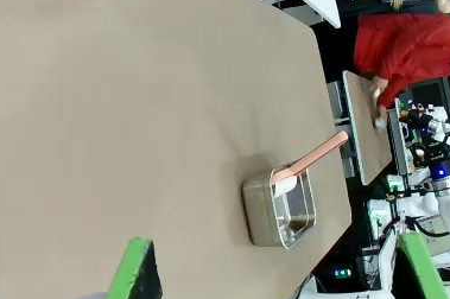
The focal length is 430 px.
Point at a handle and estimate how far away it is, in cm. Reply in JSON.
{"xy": [341, 135], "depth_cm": 68.8}
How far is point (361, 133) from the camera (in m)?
2.20
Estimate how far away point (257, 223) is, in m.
0.64
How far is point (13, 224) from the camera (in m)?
0.29
